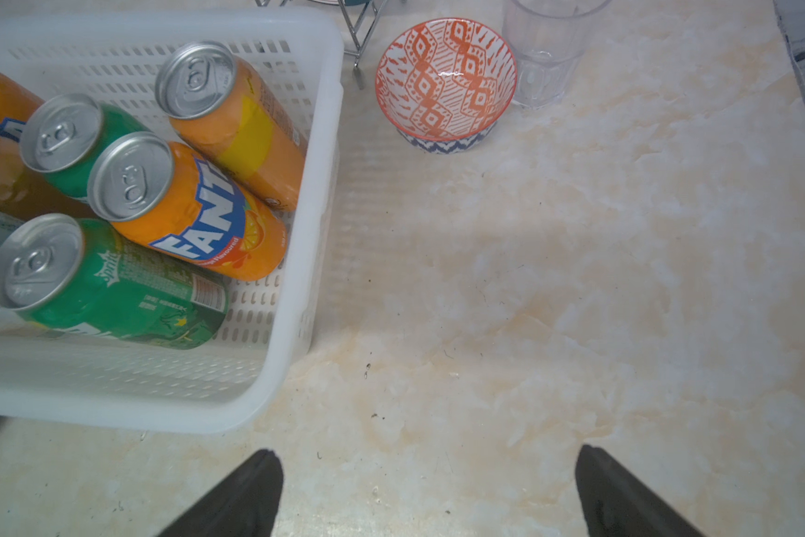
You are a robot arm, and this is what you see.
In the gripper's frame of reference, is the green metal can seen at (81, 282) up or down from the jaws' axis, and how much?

up 0.4 inches

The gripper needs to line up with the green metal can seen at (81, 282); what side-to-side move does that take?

left 7.4 inches

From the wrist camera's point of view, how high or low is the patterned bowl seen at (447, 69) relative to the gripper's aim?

up 4.6 inches

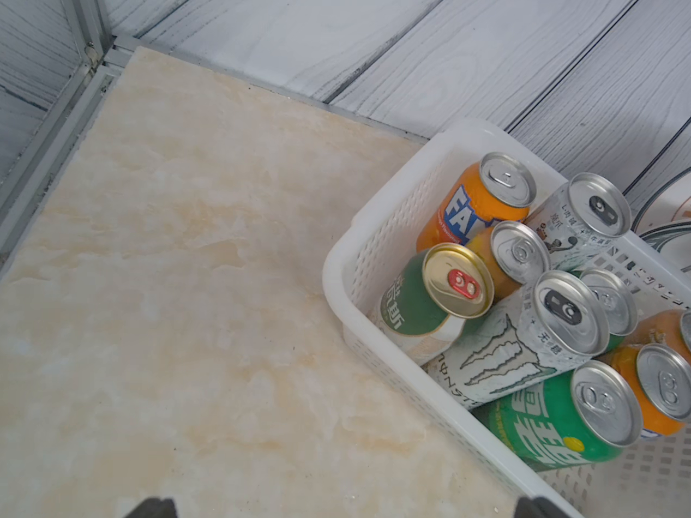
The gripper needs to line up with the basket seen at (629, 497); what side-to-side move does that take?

right 9.3 inches

